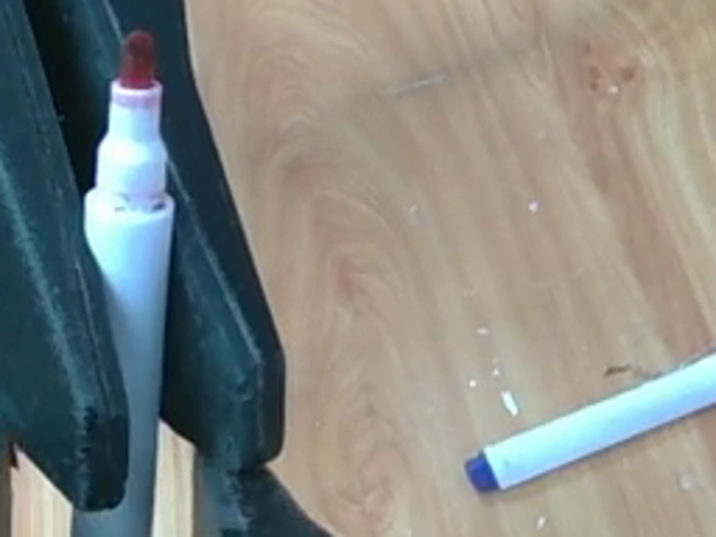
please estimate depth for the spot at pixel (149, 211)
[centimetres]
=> I'd estimate 11.9 cm.
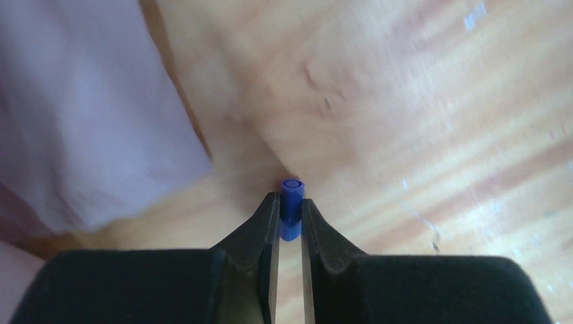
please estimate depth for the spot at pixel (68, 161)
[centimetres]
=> I'd estimate 12.3 cm.
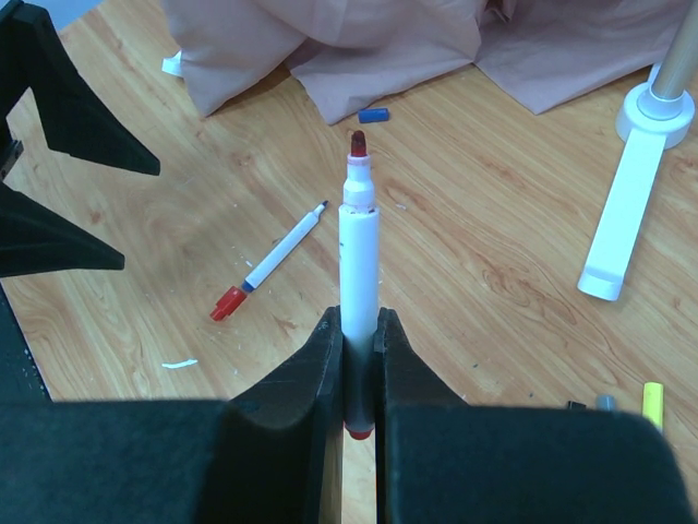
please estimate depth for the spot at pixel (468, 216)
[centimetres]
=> I'd estimate 41.3 cm.
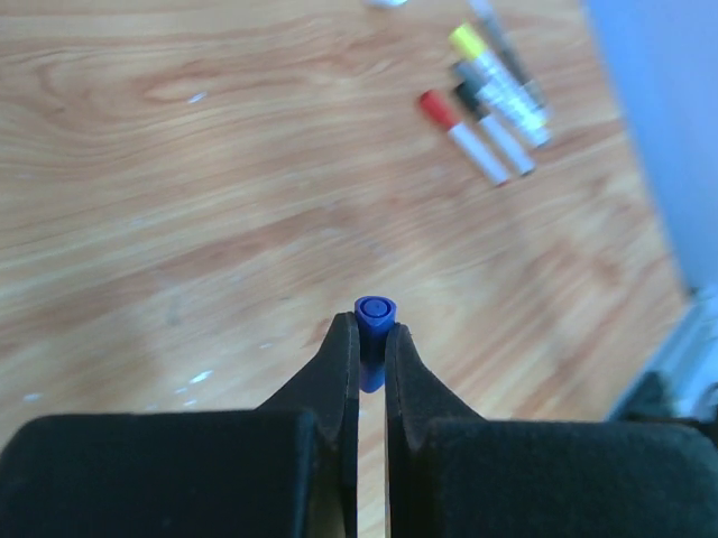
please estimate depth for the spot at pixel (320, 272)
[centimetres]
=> I'd estimate 29.7 cm.
